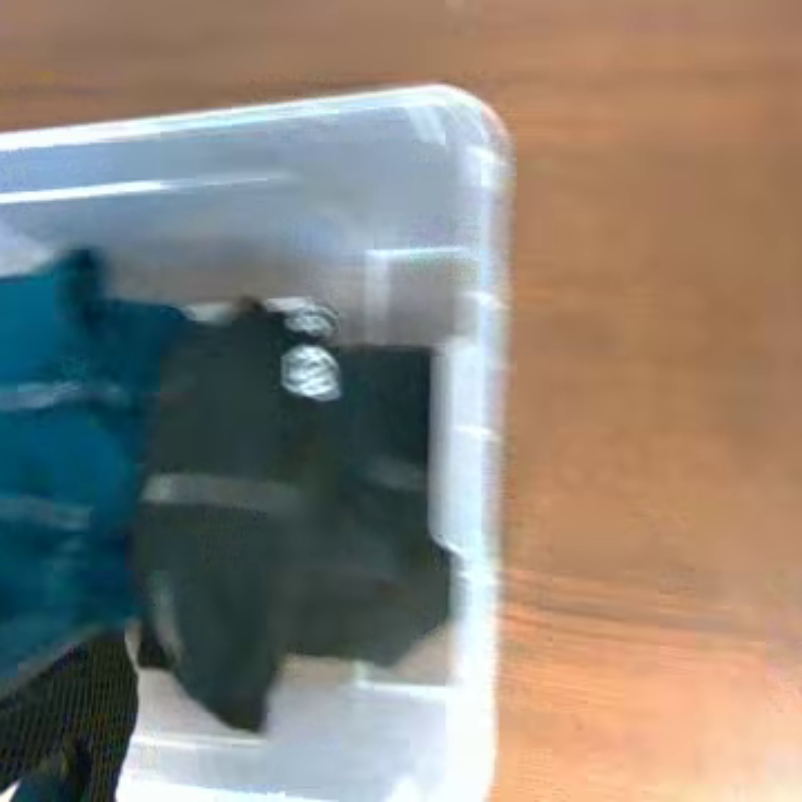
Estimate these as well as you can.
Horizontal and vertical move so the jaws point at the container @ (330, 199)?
7.6cm left, 1.0cm up
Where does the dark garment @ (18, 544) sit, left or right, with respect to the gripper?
left
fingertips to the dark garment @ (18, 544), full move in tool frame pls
23.2cm left, 14.7cm down, 22.6cm forward
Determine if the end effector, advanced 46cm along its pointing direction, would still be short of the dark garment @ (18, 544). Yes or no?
no
